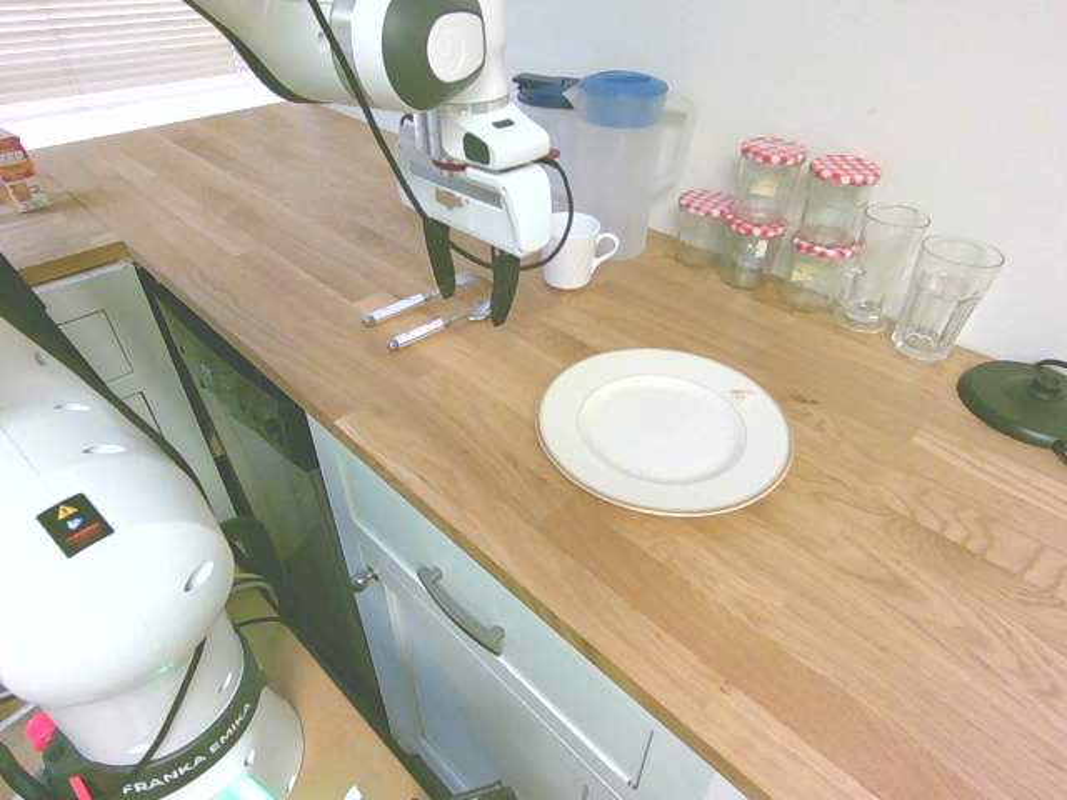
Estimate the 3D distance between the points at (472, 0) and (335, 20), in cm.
9.8
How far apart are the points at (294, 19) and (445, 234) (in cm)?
25.9
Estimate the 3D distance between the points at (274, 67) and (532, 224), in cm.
23.3
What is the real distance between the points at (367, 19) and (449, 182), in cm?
19.4
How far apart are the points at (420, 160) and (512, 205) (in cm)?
14.3
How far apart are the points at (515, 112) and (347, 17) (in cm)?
17.4
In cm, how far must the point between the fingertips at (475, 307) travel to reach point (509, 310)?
5.1
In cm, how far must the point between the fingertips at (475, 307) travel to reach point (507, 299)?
6.0
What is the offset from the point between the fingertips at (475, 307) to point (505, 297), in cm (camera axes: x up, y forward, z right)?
0.3, -5.1, 3.5
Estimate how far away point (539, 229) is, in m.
0.587
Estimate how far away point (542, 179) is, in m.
0.573
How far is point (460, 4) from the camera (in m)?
0.460
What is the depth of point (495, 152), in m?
0.539
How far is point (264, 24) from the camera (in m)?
0.472
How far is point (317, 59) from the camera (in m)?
0.475
